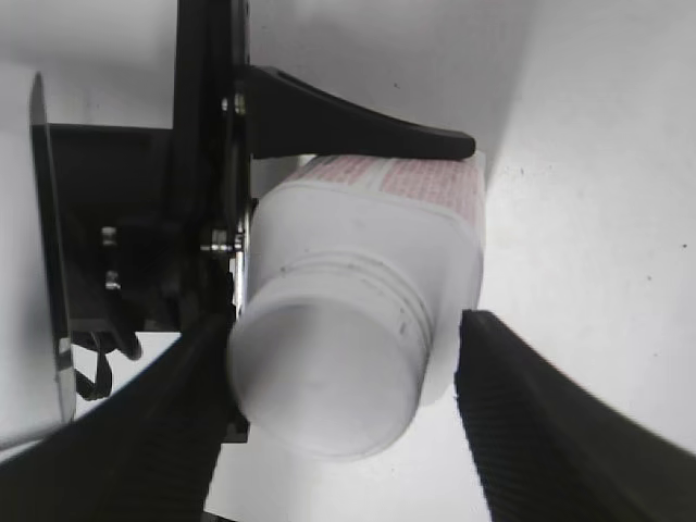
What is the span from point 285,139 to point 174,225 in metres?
0.04

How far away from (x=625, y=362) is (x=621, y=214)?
0.06m

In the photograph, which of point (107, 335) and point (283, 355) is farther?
point (107, 335)

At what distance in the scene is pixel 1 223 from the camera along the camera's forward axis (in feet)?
0.29

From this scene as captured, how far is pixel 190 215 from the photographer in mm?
145

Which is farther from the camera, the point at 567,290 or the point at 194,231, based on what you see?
the point at 567,290

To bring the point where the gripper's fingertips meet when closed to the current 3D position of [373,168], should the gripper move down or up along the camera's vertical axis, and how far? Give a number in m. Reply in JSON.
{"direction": "up", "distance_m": 0.045}

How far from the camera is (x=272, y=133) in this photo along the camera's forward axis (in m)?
0.15

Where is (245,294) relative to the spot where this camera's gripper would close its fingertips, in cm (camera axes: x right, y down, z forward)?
(-2.6, -1.2, 1.6)

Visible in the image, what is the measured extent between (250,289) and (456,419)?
0.505ft

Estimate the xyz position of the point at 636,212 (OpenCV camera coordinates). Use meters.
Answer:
(0.104, -0.010, 0.195)

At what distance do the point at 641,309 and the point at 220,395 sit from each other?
17.0 centimetres

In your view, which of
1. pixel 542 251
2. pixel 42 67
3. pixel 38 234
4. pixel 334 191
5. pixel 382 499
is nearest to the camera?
pixel 38 234

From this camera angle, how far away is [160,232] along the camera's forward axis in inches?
5.42

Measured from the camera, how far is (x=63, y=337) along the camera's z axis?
9.8cm

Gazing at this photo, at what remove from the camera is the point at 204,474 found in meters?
0.10

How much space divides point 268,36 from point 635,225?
0.15 m

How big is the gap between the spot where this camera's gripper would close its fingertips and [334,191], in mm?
37

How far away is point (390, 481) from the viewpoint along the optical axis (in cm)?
27.2

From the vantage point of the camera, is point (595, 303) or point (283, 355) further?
point (595, 303)

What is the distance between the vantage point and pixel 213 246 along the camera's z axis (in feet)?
0.48

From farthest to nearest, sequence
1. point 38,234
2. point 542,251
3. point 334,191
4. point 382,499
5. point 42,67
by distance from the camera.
point 382,499 > point 42,67 > point 542,251 > point 334,191 > point 38,234

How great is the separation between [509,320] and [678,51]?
0.11 m

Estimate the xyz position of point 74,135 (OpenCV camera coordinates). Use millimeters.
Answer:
(-78, -30, 152)

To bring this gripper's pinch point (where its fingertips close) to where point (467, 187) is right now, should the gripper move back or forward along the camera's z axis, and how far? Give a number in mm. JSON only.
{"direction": "forward", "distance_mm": 25}

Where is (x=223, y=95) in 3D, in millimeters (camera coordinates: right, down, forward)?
(-37, -42, 155)

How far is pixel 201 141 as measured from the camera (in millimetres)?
151
